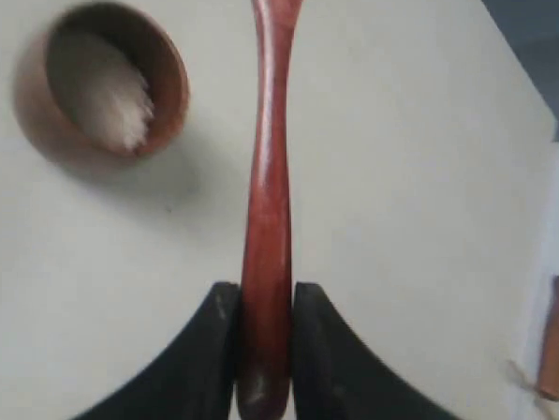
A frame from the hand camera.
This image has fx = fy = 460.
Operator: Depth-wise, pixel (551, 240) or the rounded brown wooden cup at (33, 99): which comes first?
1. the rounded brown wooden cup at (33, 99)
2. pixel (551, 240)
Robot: 1. the rounded brown wooden cup at (33, 99)
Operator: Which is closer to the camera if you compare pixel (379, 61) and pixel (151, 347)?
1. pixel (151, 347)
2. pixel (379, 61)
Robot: 1. pixel (151, 347)
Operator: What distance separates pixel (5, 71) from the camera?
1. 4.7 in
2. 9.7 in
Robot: 2. 9.7 in
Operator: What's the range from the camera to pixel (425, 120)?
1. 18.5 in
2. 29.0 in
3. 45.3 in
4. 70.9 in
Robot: 1. 18.5 in
